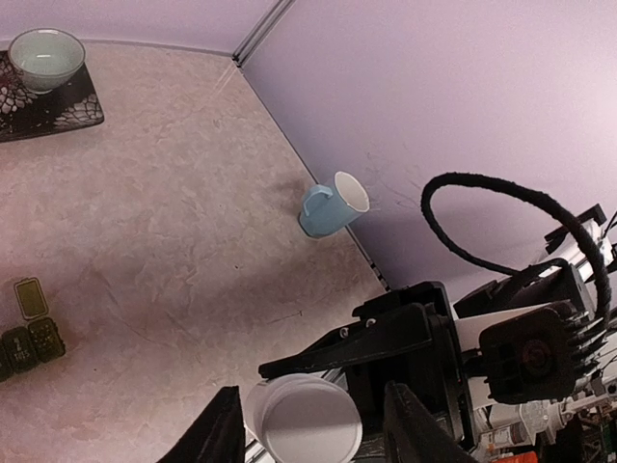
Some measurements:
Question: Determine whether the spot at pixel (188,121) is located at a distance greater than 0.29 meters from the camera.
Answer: yes

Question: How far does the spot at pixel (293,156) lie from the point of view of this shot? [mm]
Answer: 719 millimeters

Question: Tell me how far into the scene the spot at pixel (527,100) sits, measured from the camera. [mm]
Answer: 513 millimeters

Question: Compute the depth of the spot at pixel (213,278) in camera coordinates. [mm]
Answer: 437 millimeters

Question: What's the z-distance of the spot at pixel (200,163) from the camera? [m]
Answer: 0.525 meters

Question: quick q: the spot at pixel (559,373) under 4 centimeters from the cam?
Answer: no

